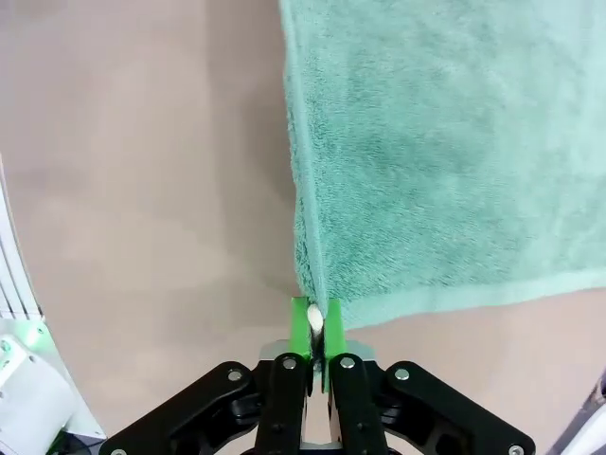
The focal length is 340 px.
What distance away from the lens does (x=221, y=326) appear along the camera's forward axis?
20.0 cm

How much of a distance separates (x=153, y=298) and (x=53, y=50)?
15.4cm

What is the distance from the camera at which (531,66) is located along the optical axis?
0.470ft

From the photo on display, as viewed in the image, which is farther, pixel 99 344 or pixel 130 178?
pixel 99 344

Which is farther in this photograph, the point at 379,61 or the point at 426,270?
the point at 426,270

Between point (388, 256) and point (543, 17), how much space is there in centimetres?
17.6

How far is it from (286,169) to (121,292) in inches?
4.82

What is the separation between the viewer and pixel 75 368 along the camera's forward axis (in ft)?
0.670

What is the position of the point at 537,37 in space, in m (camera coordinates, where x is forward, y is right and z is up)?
(0.143, 0.137, 0.115)

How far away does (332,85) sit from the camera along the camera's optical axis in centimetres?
13.9

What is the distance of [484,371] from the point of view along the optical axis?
248 millimetres

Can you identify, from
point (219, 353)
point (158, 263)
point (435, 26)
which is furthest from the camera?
point (219, 353)

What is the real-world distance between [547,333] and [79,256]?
368mm

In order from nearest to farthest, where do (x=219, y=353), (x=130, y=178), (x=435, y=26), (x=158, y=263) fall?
(x=435, y=26) < (x=130, y=178) < (x=158, y=263) < (x=219, y=353)

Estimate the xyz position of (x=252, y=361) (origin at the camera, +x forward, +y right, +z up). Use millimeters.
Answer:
(213, -34, -84)

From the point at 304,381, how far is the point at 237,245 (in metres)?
0.099

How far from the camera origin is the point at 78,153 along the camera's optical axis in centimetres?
15.0

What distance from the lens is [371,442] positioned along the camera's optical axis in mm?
73

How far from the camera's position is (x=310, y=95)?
0.460 feet

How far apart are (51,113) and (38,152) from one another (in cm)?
2.4

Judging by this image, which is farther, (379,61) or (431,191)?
(431,191)

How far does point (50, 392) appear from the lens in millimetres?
334

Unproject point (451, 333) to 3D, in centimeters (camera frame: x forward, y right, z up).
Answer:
(22.3, 10.5, -7.1)
